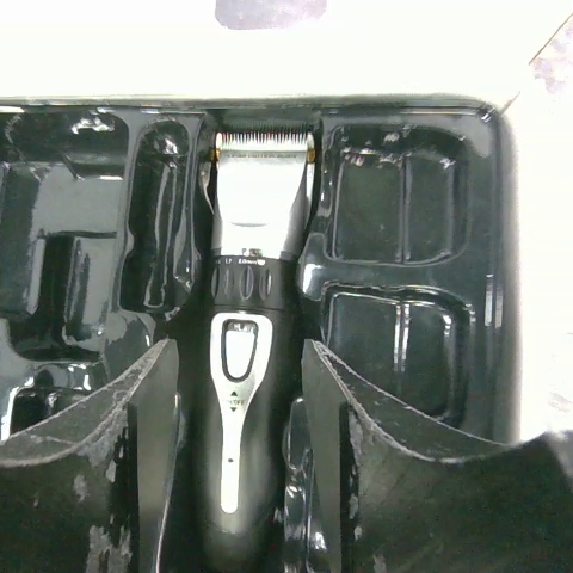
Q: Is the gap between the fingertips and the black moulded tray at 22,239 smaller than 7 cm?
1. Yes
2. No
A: 2
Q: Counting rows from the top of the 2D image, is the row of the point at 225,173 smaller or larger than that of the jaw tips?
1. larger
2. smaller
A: 2
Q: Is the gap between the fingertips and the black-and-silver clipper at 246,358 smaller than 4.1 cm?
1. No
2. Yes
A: 2
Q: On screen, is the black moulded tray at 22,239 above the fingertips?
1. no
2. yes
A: 2
